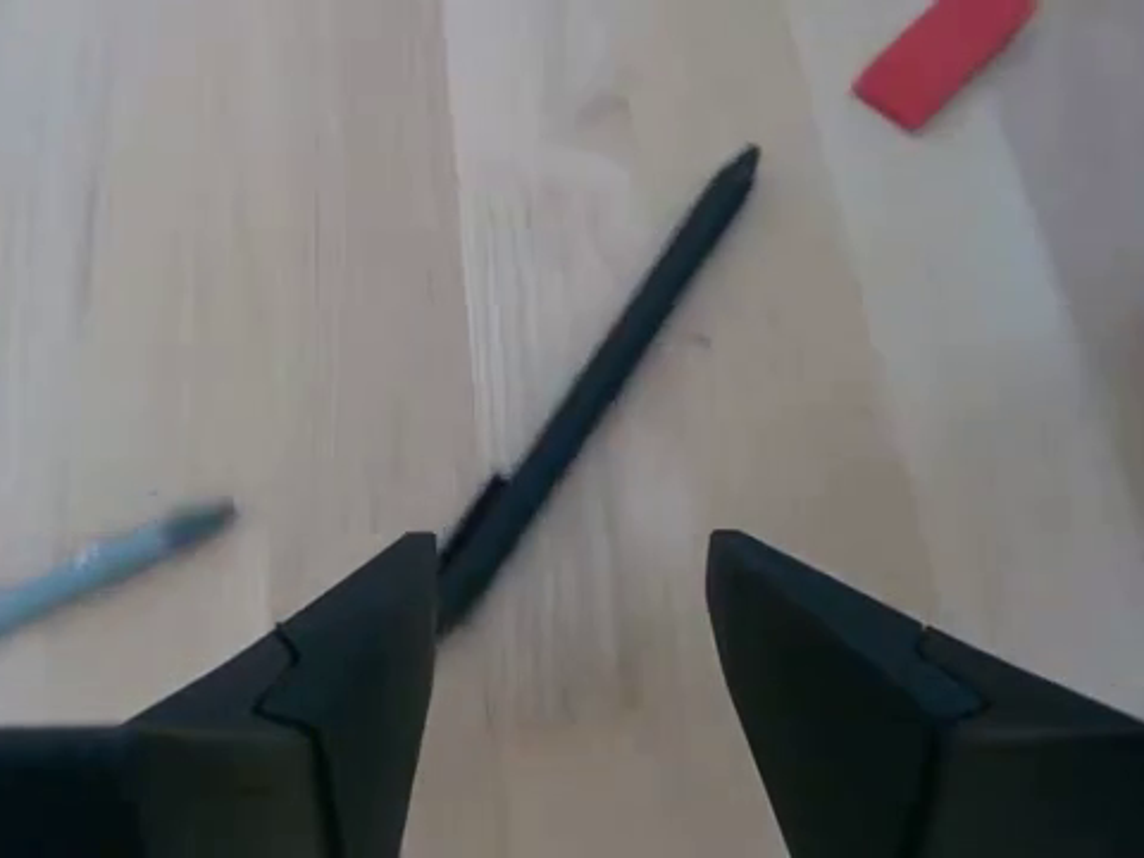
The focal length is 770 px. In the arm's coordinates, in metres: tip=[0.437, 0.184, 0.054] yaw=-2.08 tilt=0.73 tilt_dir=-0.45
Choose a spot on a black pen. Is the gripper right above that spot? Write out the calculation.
Black pen: pixel (487, 535)
Going straight down, the gripper lands at: (571, 623)
Gap right in the picture ≈ -0.016 m
Gap up in the picture ≈ 0.017 m
Picture right, in the arm's axes = (cos(yaw), sin(yaw)) = (cos(-2.08), sin(-2.08)) = (-0.487, -0.873)
Picture up, in the arm's axes = (-sin(yaw), cos(yaw)) = (0.873, -0.487)
Move = gap right · picture right + gap up · picture up = -0.016 · (-0.487, -0.873) + 0.017 · (0.873, -0.487) = (0.023, 0.006) m
Goal = tip + move = (0.437, 0.184) + (0.023, 0.006) = (0.460, 0.190) m
Distance to move = √(0.023² + 0.006²) = 0.024 m
Lined up (within 0.02 m)? 0.024 ≥ 0.02, so no
